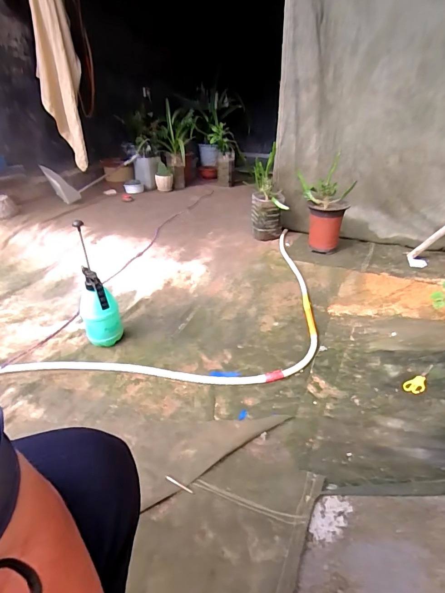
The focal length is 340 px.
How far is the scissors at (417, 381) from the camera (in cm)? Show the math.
Edge pixels: (402, 387), (433, 366)
Actual size parallel to the image plane ≈ 10.3 cm
Apparent size = √((433 − 402)² + (387 − 366)²) = 37 px
Distance = focal length × actual size / apparent size = 340 × 10.3 / 37 = 94.6 cm
